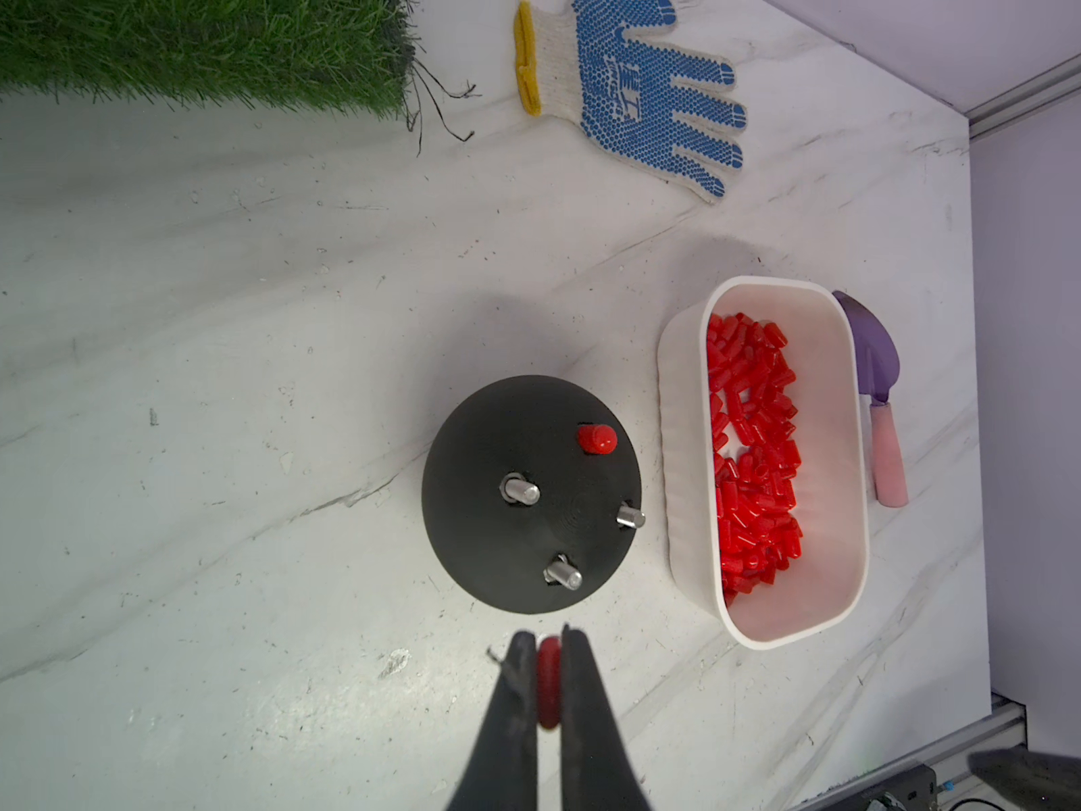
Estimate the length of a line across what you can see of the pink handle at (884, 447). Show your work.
True size ≈ 10.1 cm
Edge pixels: (878, 404), (893, 507)
Size in the image = √((893 − 878)² + (507 − 404)²) = 104 px
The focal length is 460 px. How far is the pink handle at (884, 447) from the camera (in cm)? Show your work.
Distance = focal length × true size / size in the image = 460 × 10.1 / 104 = 44.7 cm
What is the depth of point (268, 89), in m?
0.245
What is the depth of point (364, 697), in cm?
26.8
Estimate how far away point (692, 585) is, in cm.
32.7
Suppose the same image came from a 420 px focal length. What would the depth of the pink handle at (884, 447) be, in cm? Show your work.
Distance = focal length × true size / size in the image = 420 × 10.1 / 104 = 40.8 cm
